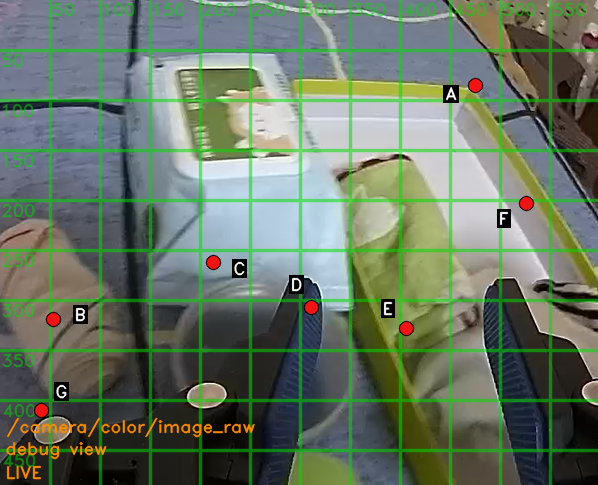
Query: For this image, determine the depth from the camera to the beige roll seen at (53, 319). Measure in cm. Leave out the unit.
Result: 20.1
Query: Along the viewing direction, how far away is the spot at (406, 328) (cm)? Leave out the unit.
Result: 24.6
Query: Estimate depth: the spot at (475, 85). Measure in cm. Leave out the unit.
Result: 43.8
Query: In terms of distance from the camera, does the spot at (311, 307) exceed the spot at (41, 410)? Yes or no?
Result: No.
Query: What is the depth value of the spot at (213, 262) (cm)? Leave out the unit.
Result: 23.2
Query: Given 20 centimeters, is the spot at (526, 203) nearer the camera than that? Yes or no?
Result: No.
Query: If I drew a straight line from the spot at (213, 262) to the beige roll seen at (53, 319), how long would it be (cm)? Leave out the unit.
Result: 7.5
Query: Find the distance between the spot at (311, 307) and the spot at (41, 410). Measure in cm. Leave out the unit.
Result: 17.1
